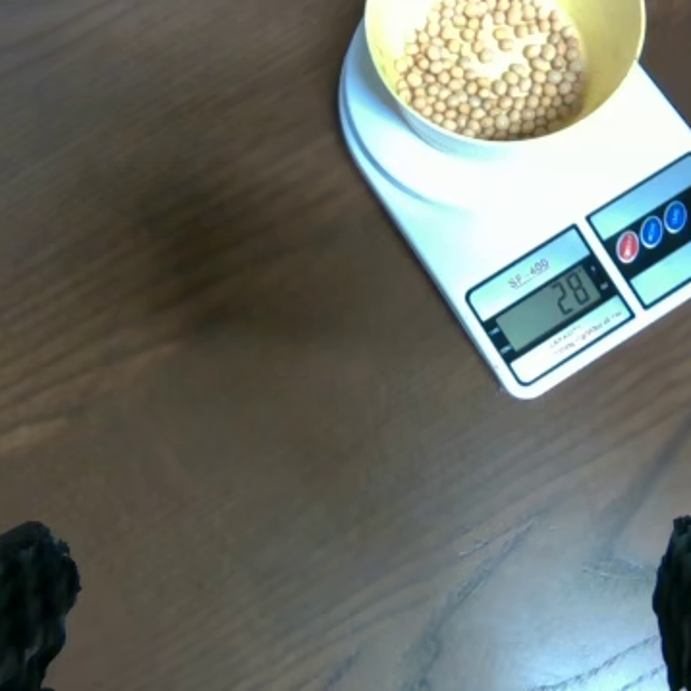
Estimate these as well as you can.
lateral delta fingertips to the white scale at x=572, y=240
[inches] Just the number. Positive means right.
+4.0

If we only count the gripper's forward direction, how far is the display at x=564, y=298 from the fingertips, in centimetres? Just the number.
21.8

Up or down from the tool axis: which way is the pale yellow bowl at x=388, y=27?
up

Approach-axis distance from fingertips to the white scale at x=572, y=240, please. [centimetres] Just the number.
23.3

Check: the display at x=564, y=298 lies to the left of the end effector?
no

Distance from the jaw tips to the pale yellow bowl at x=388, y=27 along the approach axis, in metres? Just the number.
0.258

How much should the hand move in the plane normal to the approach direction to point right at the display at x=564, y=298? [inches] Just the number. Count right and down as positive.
(+3.8, +1.7)

